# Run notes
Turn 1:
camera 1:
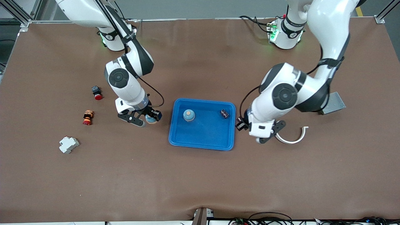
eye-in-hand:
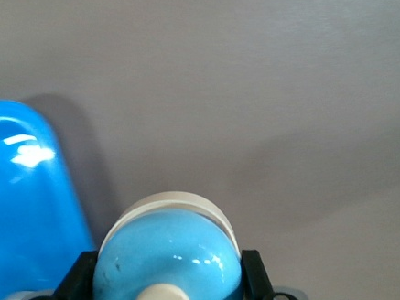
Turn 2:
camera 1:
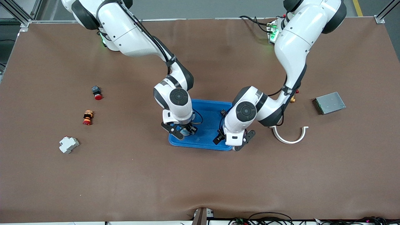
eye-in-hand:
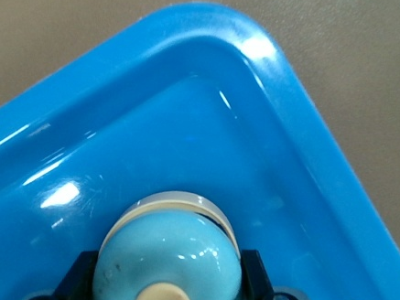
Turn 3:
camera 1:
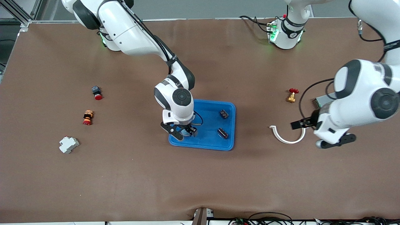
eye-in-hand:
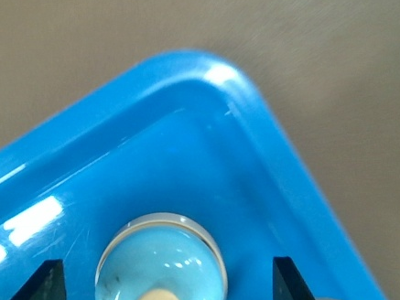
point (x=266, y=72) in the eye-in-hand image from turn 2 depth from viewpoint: 5 inches.
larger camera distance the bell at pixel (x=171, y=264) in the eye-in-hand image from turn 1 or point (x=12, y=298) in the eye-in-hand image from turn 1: Point (x=12, y=298) in the eye-in-hand image from turn 1.
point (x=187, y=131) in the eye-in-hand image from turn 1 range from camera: 10 inches.
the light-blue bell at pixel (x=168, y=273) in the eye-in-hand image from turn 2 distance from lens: 5 inches.
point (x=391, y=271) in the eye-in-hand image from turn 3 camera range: 8 inches.
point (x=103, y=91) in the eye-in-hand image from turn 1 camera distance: 10 inches.
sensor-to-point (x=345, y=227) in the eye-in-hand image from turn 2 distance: 5 inches.
